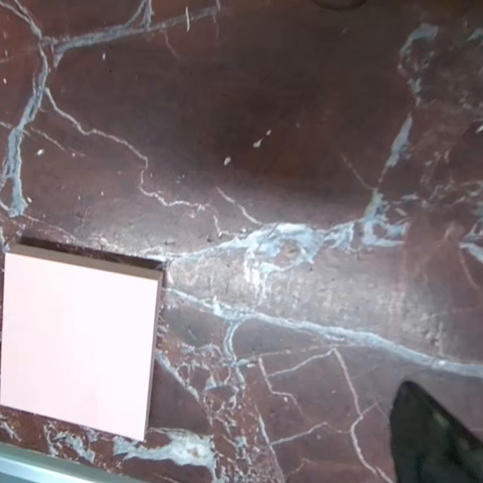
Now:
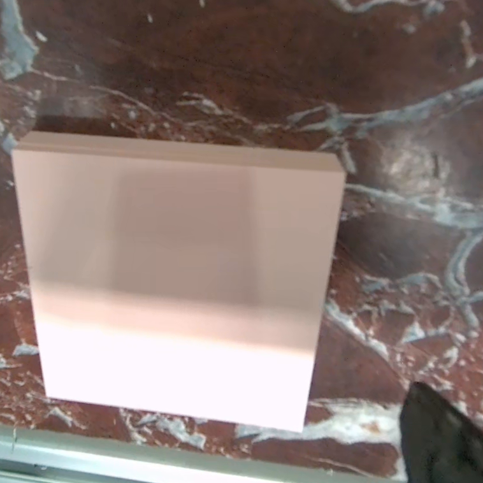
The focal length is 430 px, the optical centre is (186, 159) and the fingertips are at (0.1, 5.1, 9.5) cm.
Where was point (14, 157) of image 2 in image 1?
[6, 256]
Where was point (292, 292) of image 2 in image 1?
[133, 353]
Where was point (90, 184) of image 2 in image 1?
[41, 275]
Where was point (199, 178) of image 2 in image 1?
[92, 278]
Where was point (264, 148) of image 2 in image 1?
[129, 265]
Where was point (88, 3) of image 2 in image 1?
[52, 188]
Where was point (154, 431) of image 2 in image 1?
[63, 446]
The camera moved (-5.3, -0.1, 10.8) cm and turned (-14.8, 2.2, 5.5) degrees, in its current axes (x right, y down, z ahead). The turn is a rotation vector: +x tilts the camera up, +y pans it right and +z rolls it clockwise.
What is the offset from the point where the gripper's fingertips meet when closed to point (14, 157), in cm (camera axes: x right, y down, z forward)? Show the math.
Same point in image 1: (6, 256)
Lens distortion: small, but non-square pixels can throw off triangulation
Depth by eye ≈ 10.2 cm
Right of the camera = (x - centre x) * depth / focal length = (14 - 186) * 10.2 / 430 = -4.1 cm
Down from the camera = (y - centre y) * depth / focal length = (157 - 159) * 10.2 / 430 = 0.0 cm
Offset = (right, down, depth) - fingertips = (-4.1, 0.0, 10.2) - (0.1, 5.1, 9.5) = (-4.2, -5.1, 0.7) cm
If I closed now, would that point be between the fingertips? no
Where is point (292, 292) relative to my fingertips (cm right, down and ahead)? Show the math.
Same point in image 1: (133, 353)
Lens distortion: small
Without the rotation = (133, 353) rotated by (14.8, -2.2, -5.5) degrees = (133, 236)
Disparity in x = 133 - 292 = -159 px
Pixels from centre = 133 - 186 = -53 px
Depth = (focal length * move right - pixels from centre * move ahead) / disparity = (430 * (-5.3) - (-53) * 10.8) / (-159) = (-2279 - (-572.4)) / (-159) = -1706.6 / (-159) = 10.7 cm
Right of the camera ≈ 2.7 cm
Down from the camera ≈ 3.1 cm
Offset = (right, down, depth) - fingertips = (2.7, 3.1, 10.7) - (0.1, 5.1, 9.5) = (2.6, -2.0, 1.2) cm
If I closed now, would that point be between the fingertips? no
